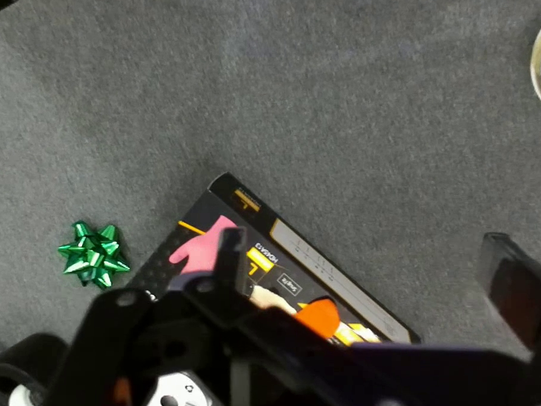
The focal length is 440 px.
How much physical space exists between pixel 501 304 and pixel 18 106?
43.3 cm

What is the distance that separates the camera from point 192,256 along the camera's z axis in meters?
0.361

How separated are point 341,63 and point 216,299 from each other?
0.287m

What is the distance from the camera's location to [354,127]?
36.4 centimetres

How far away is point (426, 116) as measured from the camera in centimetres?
35.1

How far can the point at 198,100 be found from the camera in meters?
0.383

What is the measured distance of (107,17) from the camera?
1.238ft

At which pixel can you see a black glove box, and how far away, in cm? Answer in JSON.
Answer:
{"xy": [322, 277], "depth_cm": 36.3}

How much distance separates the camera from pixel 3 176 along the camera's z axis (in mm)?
443

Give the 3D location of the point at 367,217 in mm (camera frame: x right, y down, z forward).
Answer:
(86, 13, 385)

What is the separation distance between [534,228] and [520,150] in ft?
0.226

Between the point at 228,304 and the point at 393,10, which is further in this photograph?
the point at 393,10

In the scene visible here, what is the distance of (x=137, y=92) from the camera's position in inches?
15.41

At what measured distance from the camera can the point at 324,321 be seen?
1.146 feet

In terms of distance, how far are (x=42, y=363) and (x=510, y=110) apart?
492mm

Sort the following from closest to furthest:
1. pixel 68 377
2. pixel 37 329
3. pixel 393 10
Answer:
pixel 68 377 → pixel 393 10 → pixel 37 329

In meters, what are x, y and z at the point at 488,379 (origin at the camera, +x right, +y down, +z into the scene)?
(0.043, 0.035, 0.086)

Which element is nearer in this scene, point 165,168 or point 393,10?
point 393,10
